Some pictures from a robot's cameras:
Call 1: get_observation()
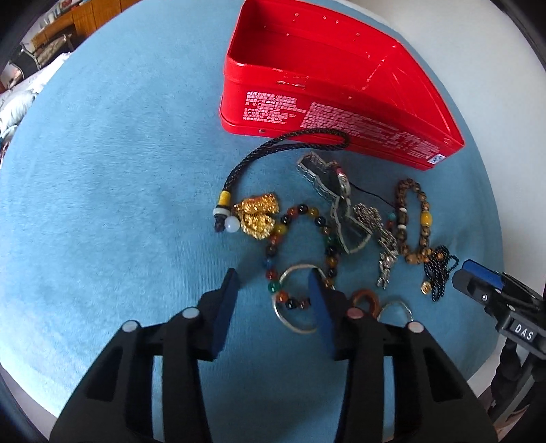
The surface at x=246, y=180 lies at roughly 15 cm from the camera.
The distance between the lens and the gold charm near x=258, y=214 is 14 cm.
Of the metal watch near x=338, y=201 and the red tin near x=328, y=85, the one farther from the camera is the metal watch.
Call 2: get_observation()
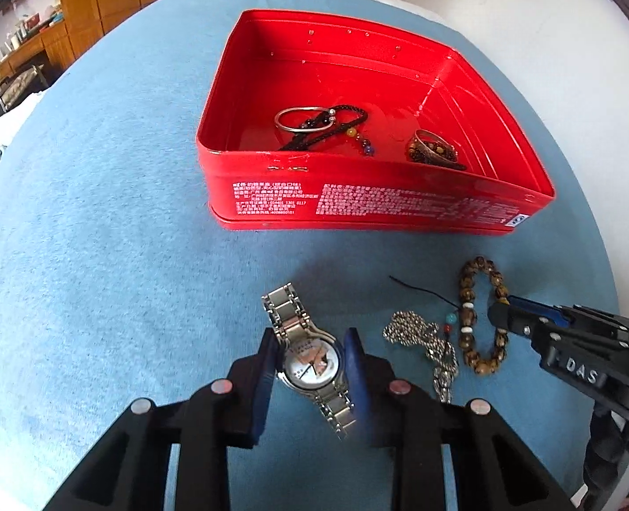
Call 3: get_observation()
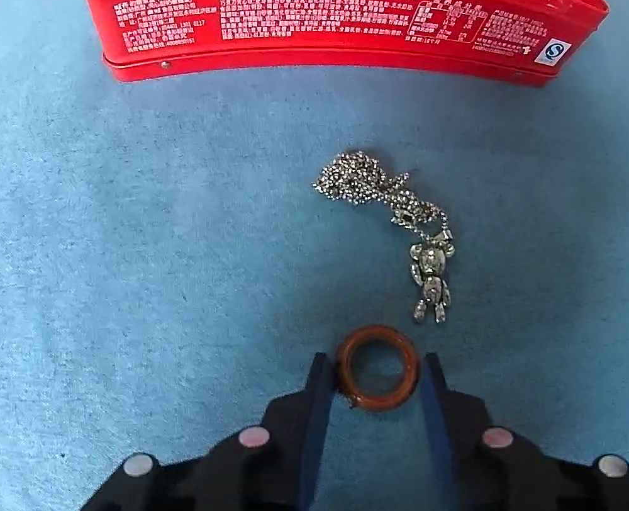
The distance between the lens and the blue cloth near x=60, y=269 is 13 cm.
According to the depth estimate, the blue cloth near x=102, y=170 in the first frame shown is 12 cm from the camera.
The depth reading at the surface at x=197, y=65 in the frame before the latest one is 23 cm.
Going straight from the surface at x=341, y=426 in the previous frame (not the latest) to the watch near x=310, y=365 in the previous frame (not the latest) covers 3 cm.
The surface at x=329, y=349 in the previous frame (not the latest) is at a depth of 11 cm.
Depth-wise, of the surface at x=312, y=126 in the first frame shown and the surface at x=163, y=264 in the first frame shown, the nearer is the surface at x=163, y=264 in the first frame shown.
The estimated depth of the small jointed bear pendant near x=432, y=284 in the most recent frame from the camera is 13 cm.
